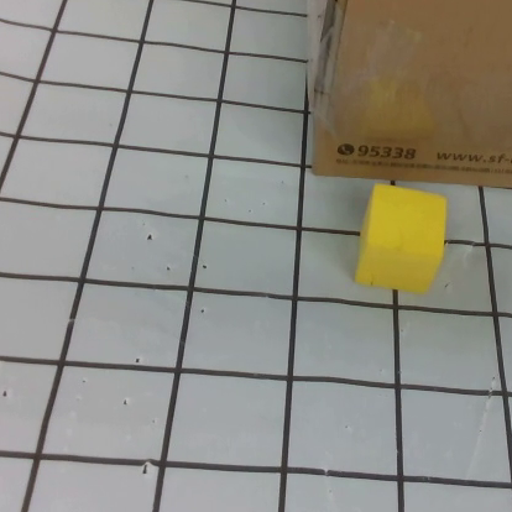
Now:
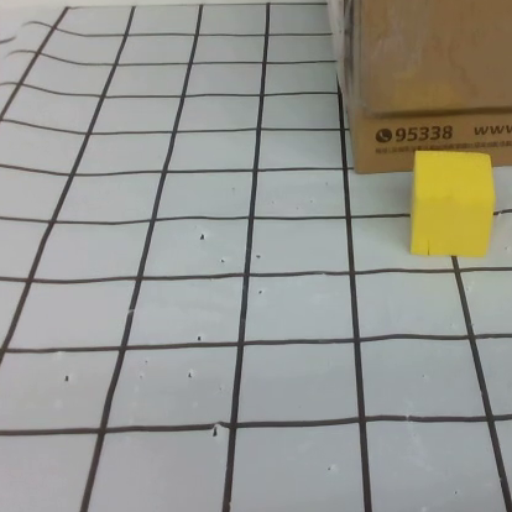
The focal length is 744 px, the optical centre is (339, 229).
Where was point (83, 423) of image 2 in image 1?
[19, 446]
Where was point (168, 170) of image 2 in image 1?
[120, 143]
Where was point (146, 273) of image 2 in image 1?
[89, 275]
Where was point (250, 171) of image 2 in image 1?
[206, 156]
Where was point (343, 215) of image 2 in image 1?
[294, 226]
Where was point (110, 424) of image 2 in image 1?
[45, 450]
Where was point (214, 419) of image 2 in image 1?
[145, 456]
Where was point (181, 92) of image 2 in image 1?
[140, 35]
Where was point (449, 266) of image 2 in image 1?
[389, 301]
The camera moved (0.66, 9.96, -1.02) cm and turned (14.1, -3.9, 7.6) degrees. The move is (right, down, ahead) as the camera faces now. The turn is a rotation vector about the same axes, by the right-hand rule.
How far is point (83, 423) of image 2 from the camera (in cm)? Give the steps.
In image 1: (19, 446)
Lens distortion: small
With the camera's turn undone = (19, 446) rotated by (-14.1, 3.9, -7.6) degrees = (91, 698)
Disparity in y = 698 − 423 = 275 px
Pixels from centre = 698 − 229 = 469 px
Depth = (focal length × move down − pixels from centre × move ahead) / disparity = (744 × 9.96 − 469 × (-1.02)) / 275 = (7410.24 − (-478.38)) / 275 = 7888.62 / 275 = 28.7 cm
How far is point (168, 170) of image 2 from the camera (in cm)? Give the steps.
In image 1: (120, 143)
Lens distortion: small
With the camera's turn undone = (120, 143) rotated by (-14.1, 3.9, -7.6) degrees = (176, 353)
Disparity in y = 353 − 170 = 183 px
Pixels from centre = 353 − 229 = 124 px
Depth = (focal length × move down − pixels from centre × move ahead) / disparity = (744 × 9.96 − 124 × (-1.02)) / 183 = (7410.24 − (-126.48)) / 183 = 7536.72 / 183 = 41.2 cm
